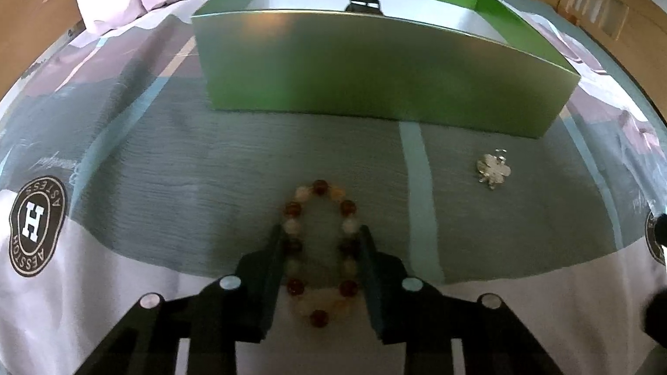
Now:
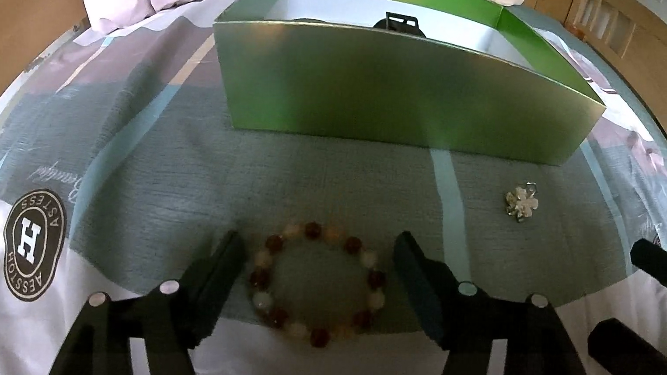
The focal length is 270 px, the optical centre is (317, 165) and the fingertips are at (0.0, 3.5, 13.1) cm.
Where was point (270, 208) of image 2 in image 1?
[245, 179]
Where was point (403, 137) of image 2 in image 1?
[373, 112]
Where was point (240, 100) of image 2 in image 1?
[218, 84]
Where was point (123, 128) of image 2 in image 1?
[117, 116]
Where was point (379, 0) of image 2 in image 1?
out of view
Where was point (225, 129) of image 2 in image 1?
[206, 111]
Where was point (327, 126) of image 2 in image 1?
[300, 104]
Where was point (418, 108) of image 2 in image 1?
[391, 84]
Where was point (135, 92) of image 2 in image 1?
[128, 84]
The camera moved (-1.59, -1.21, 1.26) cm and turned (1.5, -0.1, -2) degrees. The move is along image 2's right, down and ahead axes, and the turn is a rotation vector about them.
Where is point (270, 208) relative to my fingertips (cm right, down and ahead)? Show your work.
In image 1: (245, 179)
Lens distortion: small
Corrected for the turn = (245, 179) rotated by (-1.5, 0.1, 2) degrees = (245, 184)
Shift in x = 245 - 270 = -25 px
Pixels from centre = 245 - 317 = -72 px
Depth = (focal length · move right - pixels from centre · move ahead) / shift = (270 · (-1.59) - (-72) · 1.26) / (-25) = (-429.3 - (-90.72)) / (-25) = -338.58 / (-25) = 13.5 cm
Right of the camera = (x - centre x) · depth / focal length = (270 - 317) · 13.5 / 270 = -2.4 cm
Down from the camera = (y - centre y) · depth / focal length = (208 - 165) · 13.5 / 270 = 2.1 cm
From the fingertips = (right, down, depth) - fingertips = (-2.4, 2.1, 13.5) - (0.0, 3.5, 13.1) = (-2.4, -1.4, 0.4) cm
Between the fingers? maybe
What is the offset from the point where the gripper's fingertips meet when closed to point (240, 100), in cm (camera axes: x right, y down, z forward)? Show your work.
In image 1: (218, 84)
Lens distortion: too large to triangulate
Depth by eye ≈ 14.3 cm
Right of the camera ≈ -4.3 cm
Down from the camera ≈ -3.6 cm
From the fingertips = (right, down, depth) - fingertips = (-4.3, -3.6, 14.3) - (0.0, 3.5, 13.1) = (-4.3, -7.1, 1.2) cm
Between the fingers? no
